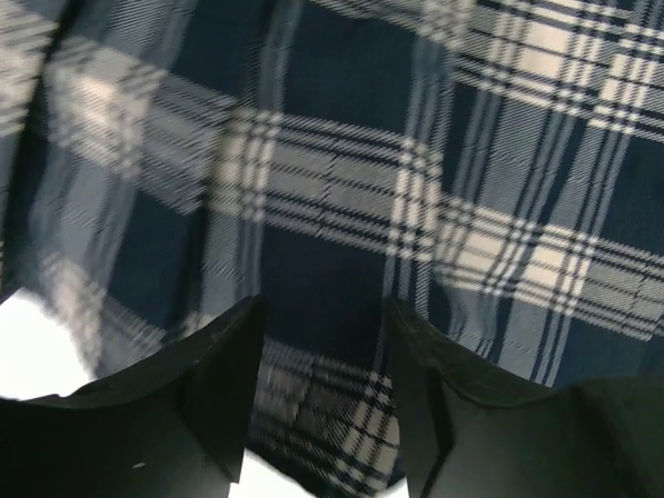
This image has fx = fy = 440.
Report the depth value at point (349, 390). Reply in plain English. 14.7 cm.
Report the depth value at point (311, 420). Reply in plain English. 15.2 cm.
Report the depth value at point (93, 220). Reply in plain English. 16.5 cm.
Report the depth value at point (346, 208). Reply in plain English. 14.3 cm.
Report the depth value at point (128, 156). Reply in plain English. 15.7 cm.
Report the depth value at point (432, 328). Reply in plain English. 10.9 cm.
how far is it point (93, 220) to point (128, 156)
Reply in plain English. Straight line: 2.9 cm.
How far does the camera sit from point (96, 183)? Reply in plain English. Point (96, 183) sits about 16.4 cm away.
